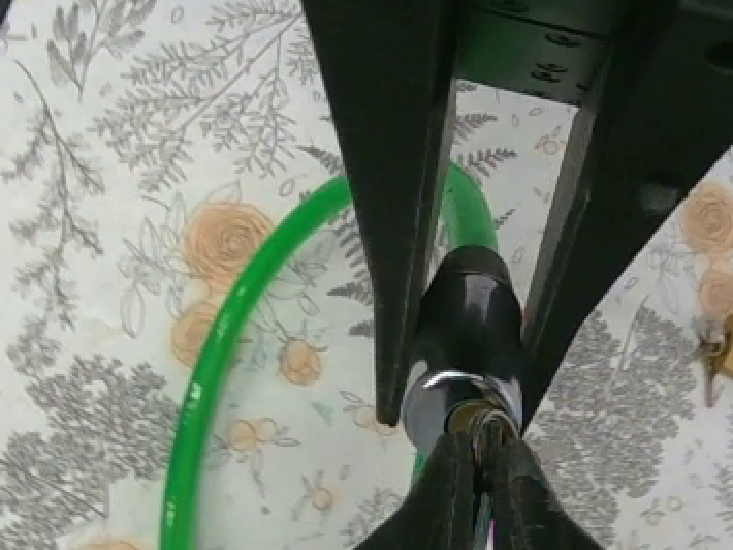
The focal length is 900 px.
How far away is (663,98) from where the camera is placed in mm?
124

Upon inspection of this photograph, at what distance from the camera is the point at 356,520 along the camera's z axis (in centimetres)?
37.2

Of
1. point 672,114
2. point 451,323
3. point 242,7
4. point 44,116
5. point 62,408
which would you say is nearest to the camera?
point 672,114

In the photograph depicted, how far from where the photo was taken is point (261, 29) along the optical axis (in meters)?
0.421

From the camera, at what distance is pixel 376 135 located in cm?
14.9

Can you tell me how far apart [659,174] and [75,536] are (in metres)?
0.289

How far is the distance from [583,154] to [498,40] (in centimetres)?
3.2

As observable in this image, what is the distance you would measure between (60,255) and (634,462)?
26.4 cm

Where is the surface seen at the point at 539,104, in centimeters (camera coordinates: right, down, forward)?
(8.6, -8.3, 43.9)

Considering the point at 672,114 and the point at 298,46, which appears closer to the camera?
the point at 672,114

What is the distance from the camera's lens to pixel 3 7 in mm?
402

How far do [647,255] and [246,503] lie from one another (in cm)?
22.2

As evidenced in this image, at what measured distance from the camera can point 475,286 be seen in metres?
0.179

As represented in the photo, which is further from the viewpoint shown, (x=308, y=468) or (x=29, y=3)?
(x=29, y=3)

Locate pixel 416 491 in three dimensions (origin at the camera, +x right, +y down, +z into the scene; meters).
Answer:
(0.007, 0.029, 0.117)

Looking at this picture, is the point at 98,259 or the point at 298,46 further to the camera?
the point at 298,46

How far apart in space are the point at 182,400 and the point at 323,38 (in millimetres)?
262

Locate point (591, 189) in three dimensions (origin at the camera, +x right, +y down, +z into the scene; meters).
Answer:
(0.037, -0.014, 0.145)

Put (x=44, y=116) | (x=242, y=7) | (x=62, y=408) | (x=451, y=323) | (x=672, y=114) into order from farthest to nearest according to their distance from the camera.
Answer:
(x=242, y=7) → (x=44, y=116) → (x=62, y=408) → (x=451, y=323) → (x=672, y=114)

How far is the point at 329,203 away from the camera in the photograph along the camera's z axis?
397mm

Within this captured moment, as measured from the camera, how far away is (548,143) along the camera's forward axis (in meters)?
0.434

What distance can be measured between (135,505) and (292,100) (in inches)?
7.34

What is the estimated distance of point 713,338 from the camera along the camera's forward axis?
41.7 cm
